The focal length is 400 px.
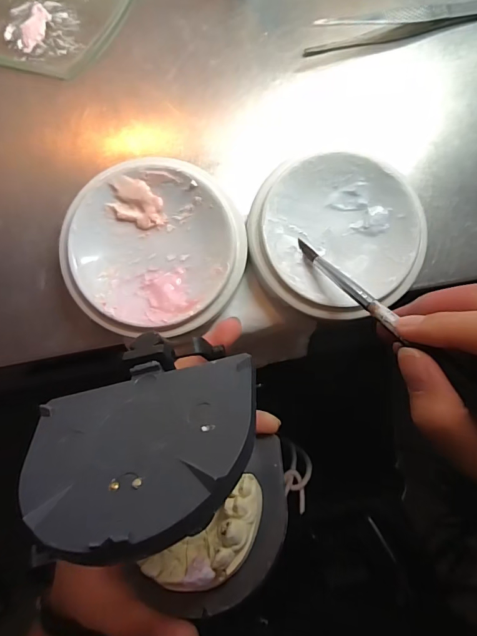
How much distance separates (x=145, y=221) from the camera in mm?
207

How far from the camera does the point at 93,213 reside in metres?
0.202

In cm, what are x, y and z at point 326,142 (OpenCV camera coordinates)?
(5.0, -10.0, 23.0)

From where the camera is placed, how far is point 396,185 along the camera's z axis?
0.683 feet

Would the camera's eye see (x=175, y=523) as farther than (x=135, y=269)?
No

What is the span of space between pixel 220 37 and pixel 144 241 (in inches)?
5.19

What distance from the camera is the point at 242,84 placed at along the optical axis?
23.2cm

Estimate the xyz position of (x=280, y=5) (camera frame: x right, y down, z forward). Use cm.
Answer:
(2.5, -18.4, 23.8)

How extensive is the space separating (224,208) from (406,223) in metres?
0.094

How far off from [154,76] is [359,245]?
151 millimetres

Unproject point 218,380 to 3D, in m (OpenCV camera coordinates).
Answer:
(-0.006, 0.019, 0.126)

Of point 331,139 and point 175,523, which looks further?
point 331,139

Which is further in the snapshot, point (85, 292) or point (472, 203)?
point (472, 203)

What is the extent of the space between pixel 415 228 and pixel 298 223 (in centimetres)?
6.0

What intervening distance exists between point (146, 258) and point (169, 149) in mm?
65

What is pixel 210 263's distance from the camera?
204mm

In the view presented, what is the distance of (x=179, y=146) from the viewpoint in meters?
0.224

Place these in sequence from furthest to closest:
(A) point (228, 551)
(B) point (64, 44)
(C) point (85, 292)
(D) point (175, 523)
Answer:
(B) point (64, 44) → (C) point (85, 292) → (A) point (228, 551) → (D) point (175, 523)

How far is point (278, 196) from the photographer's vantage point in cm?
20.5

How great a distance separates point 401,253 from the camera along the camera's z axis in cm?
20.7

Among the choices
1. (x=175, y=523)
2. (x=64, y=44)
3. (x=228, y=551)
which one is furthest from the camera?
(x=64, y=44)

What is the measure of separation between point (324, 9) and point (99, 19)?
0.428ft

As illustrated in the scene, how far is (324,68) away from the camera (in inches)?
9.26
